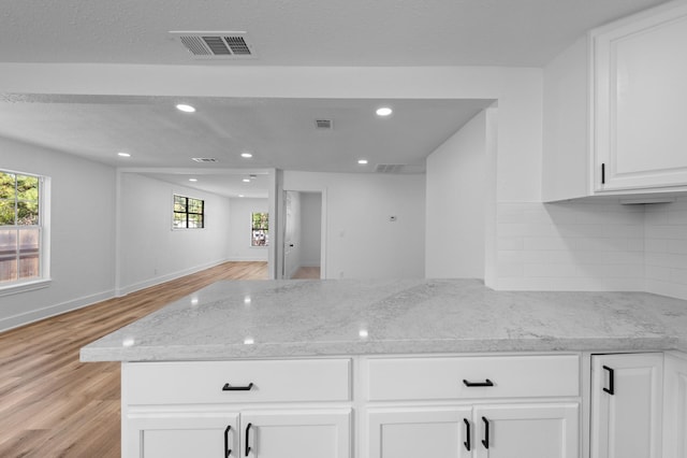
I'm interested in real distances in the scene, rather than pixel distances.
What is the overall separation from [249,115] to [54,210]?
11.7 ft

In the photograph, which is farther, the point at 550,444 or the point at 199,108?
the point at 199,108

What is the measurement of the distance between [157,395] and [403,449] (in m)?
0.84

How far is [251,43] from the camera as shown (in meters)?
1.50

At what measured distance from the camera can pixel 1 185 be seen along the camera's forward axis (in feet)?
11.6

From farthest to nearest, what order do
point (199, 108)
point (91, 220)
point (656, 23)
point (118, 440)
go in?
point (91, 220) > point (199, 108) > point (118, 440) > point (656, 23)

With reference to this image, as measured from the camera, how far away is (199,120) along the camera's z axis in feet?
9.38

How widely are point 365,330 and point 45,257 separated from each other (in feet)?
17.1

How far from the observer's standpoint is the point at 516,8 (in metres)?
1.26

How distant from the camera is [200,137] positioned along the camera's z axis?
340cm

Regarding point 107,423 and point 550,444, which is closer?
point 550,444

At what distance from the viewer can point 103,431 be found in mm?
1884

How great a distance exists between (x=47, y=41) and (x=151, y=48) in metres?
0.50

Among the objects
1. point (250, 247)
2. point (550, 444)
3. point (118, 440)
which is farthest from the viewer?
point (250, 247)

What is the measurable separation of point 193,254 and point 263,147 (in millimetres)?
5596

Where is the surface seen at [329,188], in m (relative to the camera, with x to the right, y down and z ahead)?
(-0.29, -0.79, 5.71)

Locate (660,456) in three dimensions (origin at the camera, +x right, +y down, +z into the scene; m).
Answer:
(1.13, 0.81, 1.03)

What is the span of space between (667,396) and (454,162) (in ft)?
8.05

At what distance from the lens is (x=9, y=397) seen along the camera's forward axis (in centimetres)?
223

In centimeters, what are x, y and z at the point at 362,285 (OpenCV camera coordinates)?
(12, 35, 178)

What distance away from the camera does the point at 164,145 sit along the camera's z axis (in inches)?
148

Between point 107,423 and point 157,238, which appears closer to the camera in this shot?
point 107,423

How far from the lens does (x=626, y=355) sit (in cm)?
103
